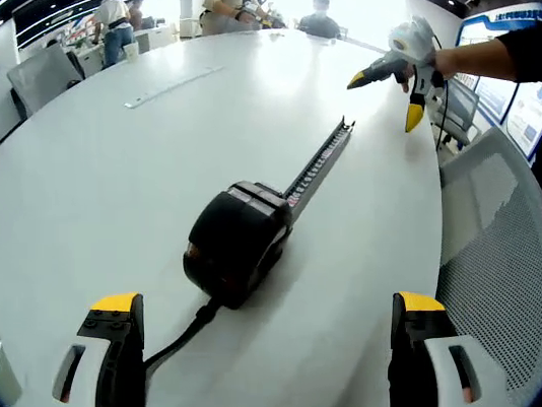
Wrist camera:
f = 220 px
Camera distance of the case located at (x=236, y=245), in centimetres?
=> 11.4 centimetres, roughly.
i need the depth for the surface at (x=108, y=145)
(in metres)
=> Roughly 0.281 metres.
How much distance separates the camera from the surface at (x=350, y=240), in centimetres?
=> Maybe 22.0 centimetres.
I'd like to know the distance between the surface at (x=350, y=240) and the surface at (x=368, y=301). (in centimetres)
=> I get 7.1 centimetres.
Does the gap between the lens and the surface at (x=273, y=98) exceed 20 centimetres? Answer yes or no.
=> yes
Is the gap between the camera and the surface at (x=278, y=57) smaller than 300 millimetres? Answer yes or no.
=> no
